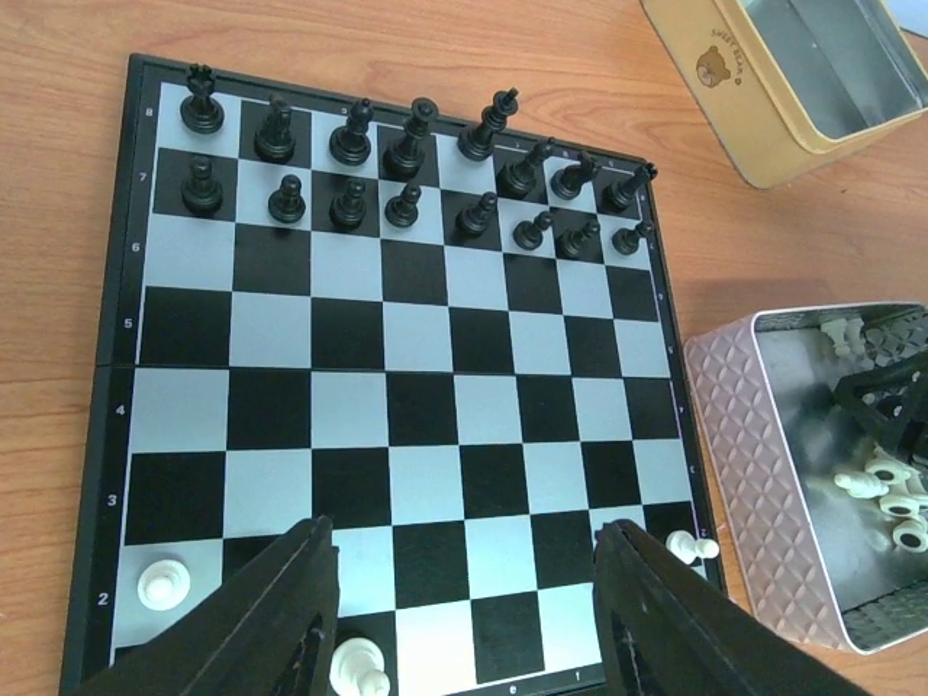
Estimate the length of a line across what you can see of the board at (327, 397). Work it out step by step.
Real size ≈ 27.8 cm
Edges: (96, 372), (695, 437)
Size in pixels = √((695 − 96)² + (437 − 372)²) = 603 px
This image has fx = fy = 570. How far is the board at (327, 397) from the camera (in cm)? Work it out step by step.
Depth = focal length × real size / size in pixels = 570 × 27.8 / 603 = 26.3 cm
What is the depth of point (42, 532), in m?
0.197
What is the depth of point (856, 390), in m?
0.352
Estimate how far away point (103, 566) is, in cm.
18.9
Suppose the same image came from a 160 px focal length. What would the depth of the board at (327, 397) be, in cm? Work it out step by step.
Depth = focal length × real size / size in pixels = 160 × 27.8 / 603 = 7.4 cm
